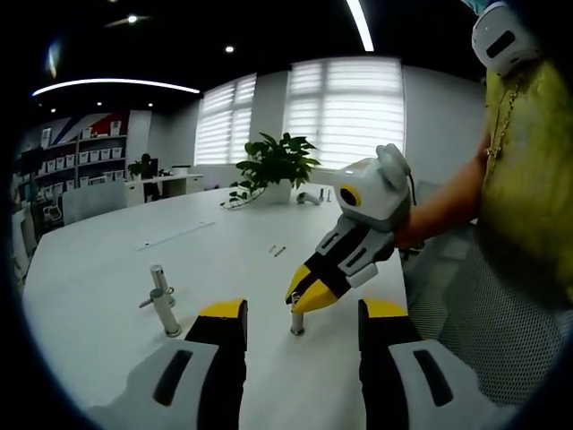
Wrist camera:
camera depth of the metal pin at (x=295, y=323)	0.20 m.
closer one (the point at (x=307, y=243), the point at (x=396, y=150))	The point at (x=396, y=150).
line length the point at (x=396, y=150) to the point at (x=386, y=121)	2.42 m.
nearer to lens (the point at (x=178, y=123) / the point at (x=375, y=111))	The point at (x=375, y=111).
